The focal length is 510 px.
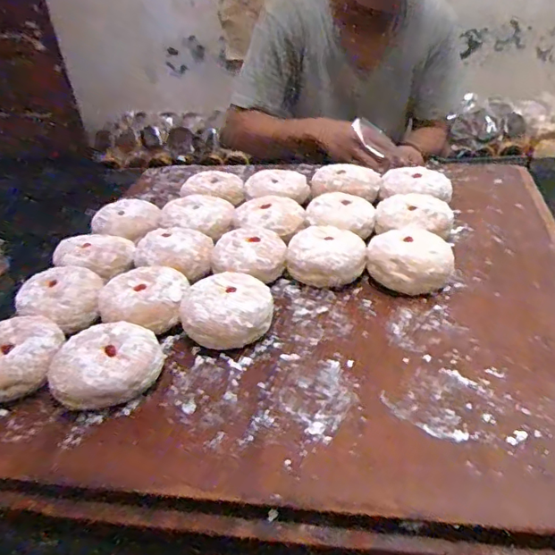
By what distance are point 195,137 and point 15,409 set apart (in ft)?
5.36

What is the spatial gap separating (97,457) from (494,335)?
1.164 ft

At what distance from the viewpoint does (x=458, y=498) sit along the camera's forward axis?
341mm

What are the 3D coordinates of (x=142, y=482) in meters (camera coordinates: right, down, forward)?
(-0.097, 0.147, 0.369)

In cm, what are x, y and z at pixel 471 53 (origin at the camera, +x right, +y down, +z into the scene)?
(75.0, -86.6, 199.1)

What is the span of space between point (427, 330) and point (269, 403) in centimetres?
16.4

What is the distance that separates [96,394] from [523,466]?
1.055ft

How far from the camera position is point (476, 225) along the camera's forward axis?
2.036 feet

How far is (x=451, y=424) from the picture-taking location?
0.38 meters

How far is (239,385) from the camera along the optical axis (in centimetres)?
43.4

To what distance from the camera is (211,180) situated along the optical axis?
69.2 centimetres

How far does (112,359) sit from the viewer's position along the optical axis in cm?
42.9

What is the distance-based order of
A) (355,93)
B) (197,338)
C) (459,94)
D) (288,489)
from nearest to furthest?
(288,489)
(197,338)
(355,93)
(459,94)

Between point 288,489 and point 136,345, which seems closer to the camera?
point 288,489

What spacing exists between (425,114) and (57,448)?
1066 mm

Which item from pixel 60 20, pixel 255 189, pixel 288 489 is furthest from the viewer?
pixel 60 20

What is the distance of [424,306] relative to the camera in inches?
19.65

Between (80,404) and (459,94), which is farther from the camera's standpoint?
(459,94)

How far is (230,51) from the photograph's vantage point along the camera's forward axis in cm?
218.0

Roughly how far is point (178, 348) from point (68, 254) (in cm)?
17.9

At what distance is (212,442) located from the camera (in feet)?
1.28

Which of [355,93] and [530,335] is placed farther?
[355,93]

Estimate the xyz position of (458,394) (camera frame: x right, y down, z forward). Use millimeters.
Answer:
(144, 93, 404)
